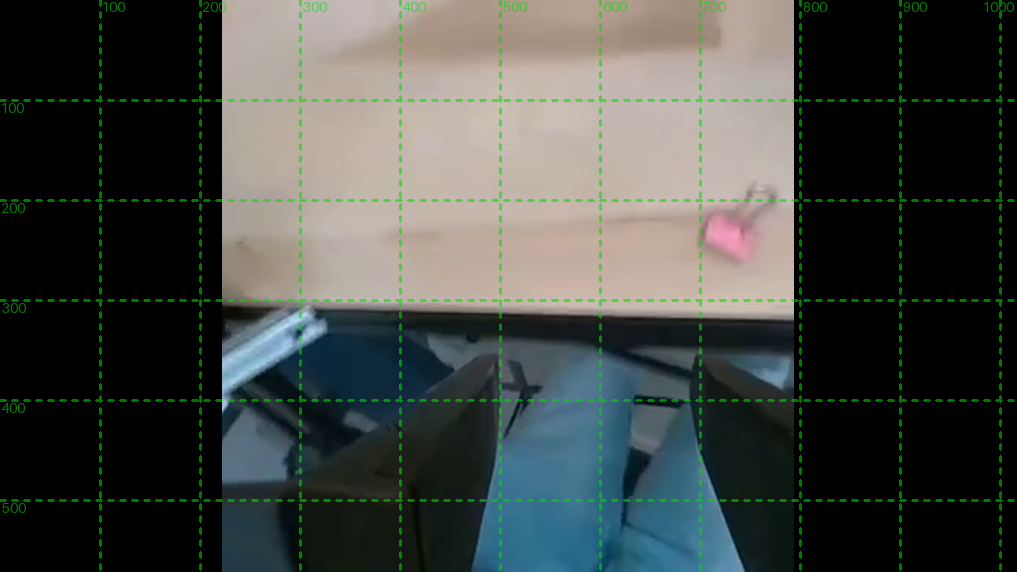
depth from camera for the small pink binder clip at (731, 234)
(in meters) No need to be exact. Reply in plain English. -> Looks like 0.17 m.
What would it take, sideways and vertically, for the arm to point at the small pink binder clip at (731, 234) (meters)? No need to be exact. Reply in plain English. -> Slide 0.05 m right and 0.01 m up.
